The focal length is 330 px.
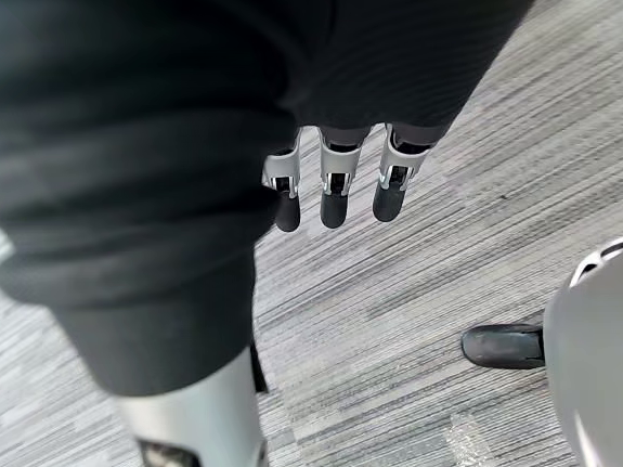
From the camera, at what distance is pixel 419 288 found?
1.912 feet

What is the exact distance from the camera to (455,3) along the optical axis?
61mm

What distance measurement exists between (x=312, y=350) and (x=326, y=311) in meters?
0.08

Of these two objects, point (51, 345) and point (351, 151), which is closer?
point (351, 151)

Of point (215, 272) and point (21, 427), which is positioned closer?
point (215, 272)

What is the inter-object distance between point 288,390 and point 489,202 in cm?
51.5

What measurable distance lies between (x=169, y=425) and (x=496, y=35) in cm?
10.2

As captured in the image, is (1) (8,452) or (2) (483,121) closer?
(2) (483,121)

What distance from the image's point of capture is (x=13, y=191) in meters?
0.04

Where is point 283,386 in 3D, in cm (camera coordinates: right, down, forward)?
(-5.6, 30.9, 64.8)

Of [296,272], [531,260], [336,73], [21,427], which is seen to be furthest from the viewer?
[21,427]

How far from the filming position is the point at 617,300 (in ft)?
0.56

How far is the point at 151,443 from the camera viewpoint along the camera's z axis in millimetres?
64

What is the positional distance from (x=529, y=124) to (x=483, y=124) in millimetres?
71

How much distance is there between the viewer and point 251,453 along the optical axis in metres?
0.07

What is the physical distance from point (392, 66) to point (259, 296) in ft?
2.23

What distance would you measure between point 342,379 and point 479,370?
0.23m

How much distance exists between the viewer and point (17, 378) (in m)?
1.02

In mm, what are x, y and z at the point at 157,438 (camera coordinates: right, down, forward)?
(-30, 40, 63)

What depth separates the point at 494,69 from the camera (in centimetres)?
61.3

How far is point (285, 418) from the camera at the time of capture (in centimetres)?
63.3

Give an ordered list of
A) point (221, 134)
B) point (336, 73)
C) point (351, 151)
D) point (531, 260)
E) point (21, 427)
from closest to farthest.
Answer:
point (221, 134), point (336, 73), point (351, 151), point (531, 260), point (21, 427)

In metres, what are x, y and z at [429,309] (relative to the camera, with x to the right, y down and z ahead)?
(0.208, 0.134, 0.570)
